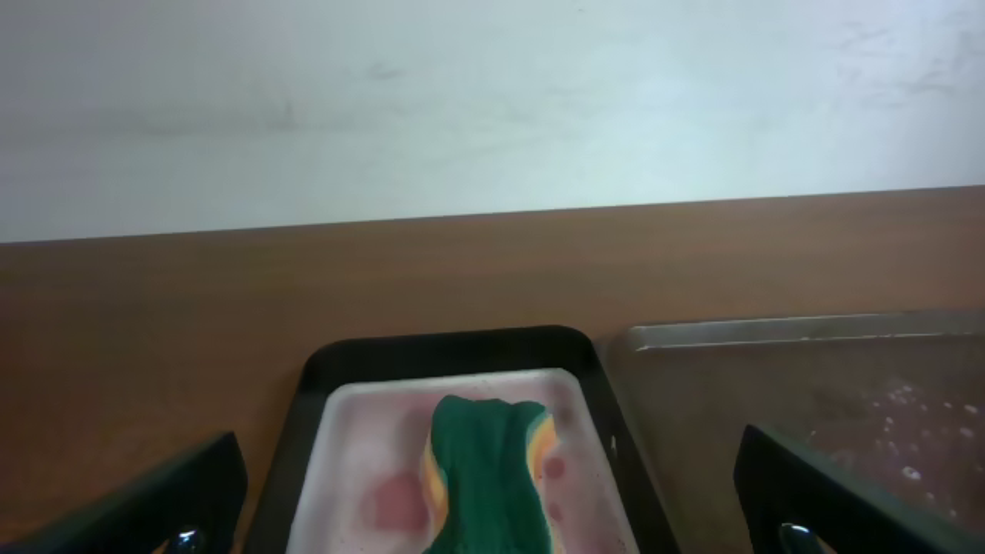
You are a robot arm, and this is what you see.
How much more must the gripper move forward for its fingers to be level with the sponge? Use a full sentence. The forward offset of the sponge from the gripper's fingertips along the gripper's pointing direction is 13.5 centimetres.
